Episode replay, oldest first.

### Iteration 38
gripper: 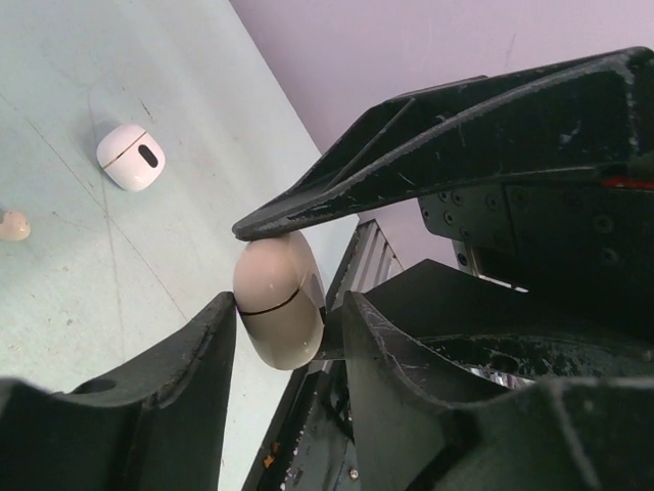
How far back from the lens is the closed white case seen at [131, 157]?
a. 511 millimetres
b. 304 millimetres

b

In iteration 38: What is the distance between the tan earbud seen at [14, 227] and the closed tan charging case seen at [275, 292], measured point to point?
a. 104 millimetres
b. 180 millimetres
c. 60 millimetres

b

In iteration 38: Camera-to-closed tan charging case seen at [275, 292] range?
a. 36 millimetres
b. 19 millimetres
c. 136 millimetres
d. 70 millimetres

c


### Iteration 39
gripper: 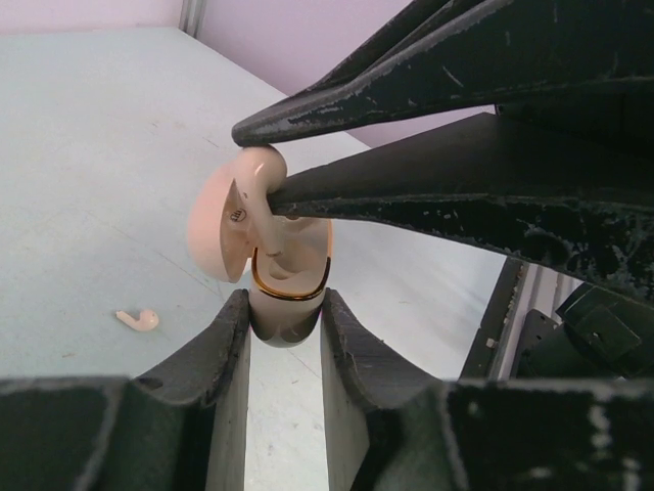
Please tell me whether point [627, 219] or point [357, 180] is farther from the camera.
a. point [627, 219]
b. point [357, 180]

b

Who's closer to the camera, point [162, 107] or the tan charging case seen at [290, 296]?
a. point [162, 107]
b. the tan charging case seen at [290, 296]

b

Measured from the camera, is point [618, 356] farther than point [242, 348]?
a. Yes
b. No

a

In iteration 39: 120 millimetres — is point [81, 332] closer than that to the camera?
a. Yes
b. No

b

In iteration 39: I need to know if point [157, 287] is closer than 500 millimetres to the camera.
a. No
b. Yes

b

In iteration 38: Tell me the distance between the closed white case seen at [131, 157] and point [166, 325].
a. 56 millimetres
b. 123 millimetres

b

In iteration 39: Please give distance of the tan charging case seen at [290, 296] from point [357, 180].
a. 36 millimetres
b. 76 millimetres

a

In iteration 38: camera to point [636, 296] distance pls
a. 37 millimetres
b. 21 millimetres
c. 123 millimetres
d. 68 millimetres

c

